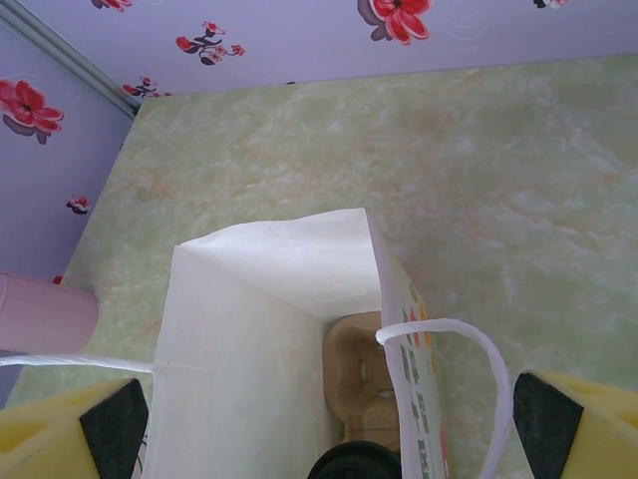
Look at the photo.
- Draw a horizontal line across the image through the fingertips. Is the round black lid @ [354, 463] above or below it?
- Below
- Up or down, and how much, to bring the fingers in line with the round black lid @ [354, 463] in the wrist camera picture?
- Down 181 mm
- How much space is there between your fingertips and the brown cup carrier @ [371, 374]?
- 334 mm
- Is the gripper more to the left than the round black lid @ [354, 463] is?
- Yes
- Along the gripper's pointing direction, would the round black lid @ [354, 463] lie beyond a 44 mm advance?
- Yes
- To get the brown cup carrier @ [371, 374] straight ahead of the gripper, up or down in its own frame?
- Down
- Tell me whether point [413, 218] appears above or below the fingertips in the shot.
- Above
